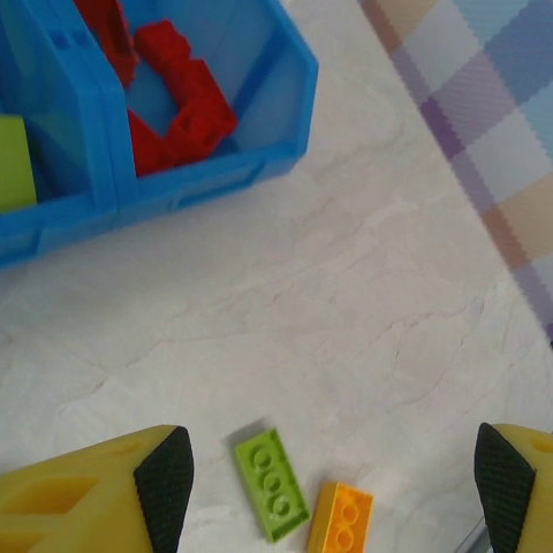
**How wide does the hand have to open to take the lime green flat brick at <273, 485>? Roughly is fine.**
3 cm

**Can u tell how long the lime green flat brick at <273, 485> is
Roughly is fine.**
6 cm

**From this vantage point, how far off is the lime green flat brick at <273, 485>? Roughly is fine.**
30 cm

**I need the actual distance from the lime green flat brick at <273, 485> to the orange brick at <342, 520>, not the on-screen one. Roughly is fine.**
5 cm

